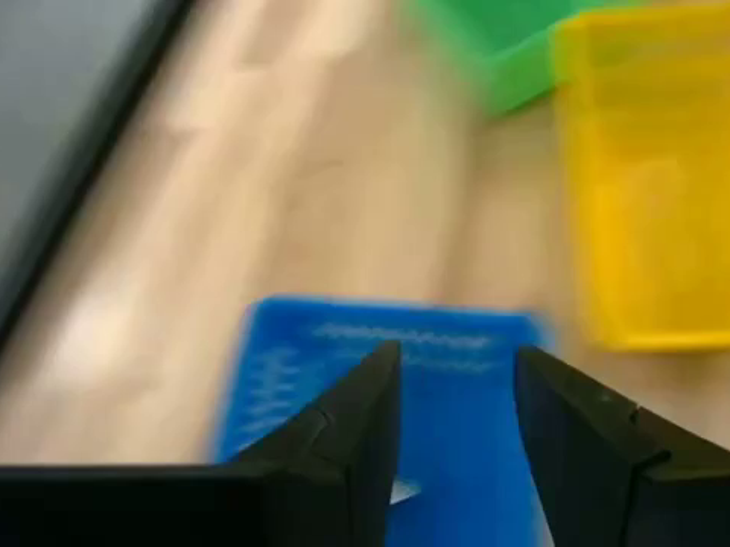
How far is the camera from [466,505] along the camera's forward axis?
20.0 centimetres

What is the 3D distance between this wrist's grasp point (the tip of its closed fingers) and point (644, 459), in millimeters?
53

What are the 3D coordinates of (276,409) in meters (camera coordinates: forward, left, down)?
(0.212, 0.037, 0.058)

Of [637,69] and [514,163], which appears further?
[514,163]

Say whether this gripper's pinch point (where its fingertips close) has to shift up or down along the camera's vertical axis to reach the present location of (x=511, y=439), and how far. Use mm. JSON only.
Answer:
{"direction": "down", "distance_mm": 51}

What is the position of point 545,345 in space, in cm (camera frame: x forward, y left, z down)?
(21.9, -8.3, 3.3)

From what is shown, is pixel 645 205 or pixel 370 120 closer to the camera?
pixel 645 205

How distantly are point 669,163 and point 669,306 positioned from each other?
0.249 feet

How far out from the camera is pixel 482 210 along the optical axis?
25.3 centimetres

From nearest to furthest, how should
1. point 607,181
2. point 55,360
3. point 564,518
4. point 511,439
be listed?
point 564,518 → point 511,439 → point 607,181 → point 55,360

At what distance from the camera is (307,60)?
0.328m

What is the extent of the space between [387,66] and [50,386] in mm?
269

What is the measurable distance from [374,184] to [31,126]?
1476 mm

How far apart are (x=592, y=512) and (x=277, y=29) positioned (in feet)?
1.175

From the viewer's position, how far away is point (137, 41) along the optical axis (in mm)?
356

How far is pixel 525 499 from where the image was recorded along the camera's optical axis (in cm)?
19.4

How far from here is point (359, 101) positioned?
30.3 centimetres

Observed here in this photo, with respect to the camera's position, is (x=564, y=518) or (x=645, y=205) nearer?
(x=564, y=518)

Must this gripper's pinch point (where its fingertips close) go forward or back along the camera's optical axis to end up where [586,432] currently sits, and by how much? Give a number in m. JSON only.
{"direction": "back", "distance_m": 0.041}

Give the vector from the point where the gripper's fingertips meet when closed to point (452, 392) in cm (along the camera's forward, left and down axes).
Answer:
(11.0, -1.9, 3.4)

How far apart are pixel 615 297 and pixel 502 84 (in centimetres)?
11.9

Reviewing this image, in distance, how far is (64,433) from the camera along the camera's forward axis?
27.3cm

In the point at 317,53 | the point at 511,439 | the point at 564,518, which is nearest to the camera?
the point at 564,518

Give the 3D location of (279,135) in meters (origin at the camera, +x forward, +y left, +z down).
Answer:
(0.310, 0.052, -0.085)

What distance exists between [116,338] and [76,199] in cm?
9.9

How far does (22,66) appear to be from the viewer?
151.4cm

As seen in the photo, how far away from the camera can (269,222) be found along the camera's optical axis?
28.8 cm
